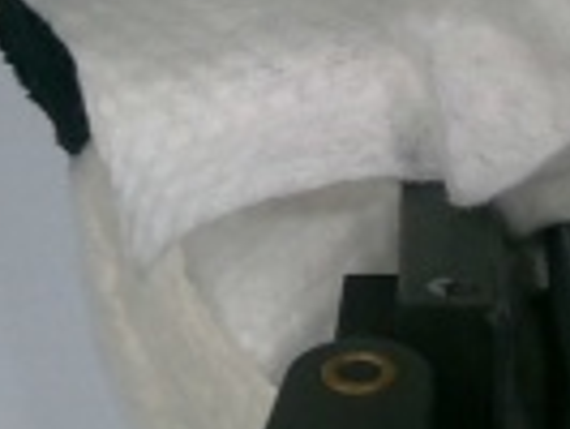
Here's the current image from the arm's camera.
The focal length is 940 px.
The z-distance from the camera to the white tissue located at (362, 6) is 3.6 inches.
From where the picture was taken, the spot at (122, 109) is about 4.0 inches away.
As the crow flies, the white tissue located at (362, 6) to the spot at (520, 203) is 1.0 inches.
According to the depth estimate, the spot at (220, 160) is 3.8 inches from the camera.
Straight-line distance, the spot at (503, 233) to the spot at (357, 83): 0.8 inches.
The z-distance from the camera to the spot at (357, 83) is 3.7 inches.
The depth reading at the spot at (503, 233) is 3.6 inches.
